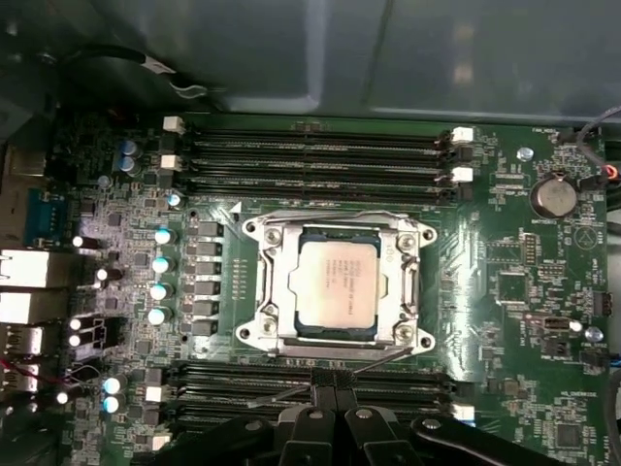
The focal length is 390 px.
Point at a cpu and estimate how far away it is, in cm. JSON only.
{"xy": [335, 282], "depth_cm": 19.4}
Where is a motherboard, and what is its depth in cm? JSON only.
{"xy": [505, 321], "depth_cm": 19.9}
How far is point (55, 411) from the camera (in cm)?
19.9
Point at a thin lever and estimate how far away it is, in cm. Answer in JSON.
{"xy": [391, 357], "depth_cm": 19.7}
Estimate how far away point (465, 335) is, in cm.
19.9
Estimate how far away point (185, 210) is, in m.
0.207
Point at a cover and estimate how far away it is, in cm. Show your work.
Location: (277, 292)
Endpoints: (257, 283), (417, 286)
Apparent span = √((417 - 257)² + (286 - 283)²) = 160 px
Actual span ≈ 8.2 cm
Distance from the camera = focal length × actual span / apparent span = 390 × 8.2 / 160 = 20.0 cm
